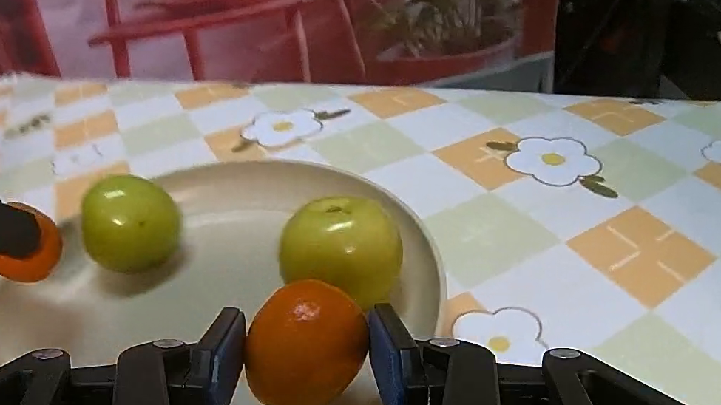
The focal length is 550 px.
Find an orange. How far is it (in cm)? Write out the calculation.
Location: (309, 335)
Edge pixels: (258, 400), (348, 295)
Size in pixels = √((348 − 258)² + (400 − 295)²) = 138 px
Real size ≈ 3.6 cm
Depth = focal length × real size ÷ size in pixels = 550 × 3.6 ÷ 138 = 14.3 cm
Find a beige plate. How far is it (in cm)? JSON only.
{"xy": [87, 311], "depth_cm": 23.7}
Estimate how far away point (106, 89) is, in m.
0.512
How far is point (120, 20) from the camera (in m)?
0.843
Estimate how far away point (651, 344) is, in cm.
17.5
